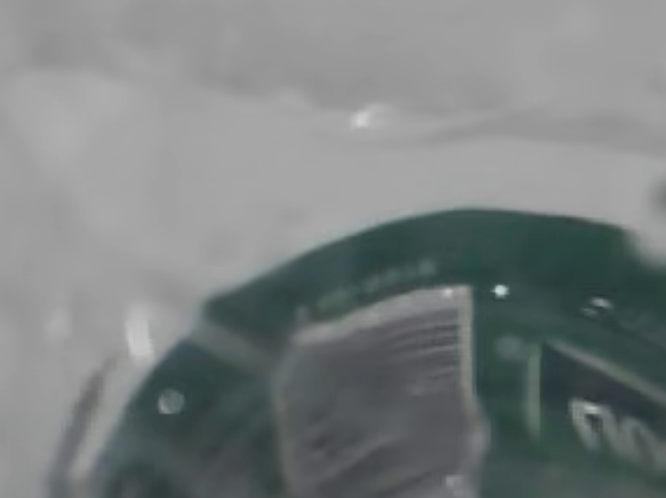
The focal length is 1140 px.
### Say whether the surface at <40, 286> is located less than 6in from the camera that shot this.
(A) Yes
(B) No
B

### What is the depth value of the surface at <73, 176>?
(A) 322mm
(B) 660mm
A

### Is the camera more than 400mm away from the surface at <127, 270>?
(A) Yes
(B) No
B

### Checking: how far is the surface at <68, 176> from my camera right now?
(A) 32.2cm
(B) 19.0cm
A

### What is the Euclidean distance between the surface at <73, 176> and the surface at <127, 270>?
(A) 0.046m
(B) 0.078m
A

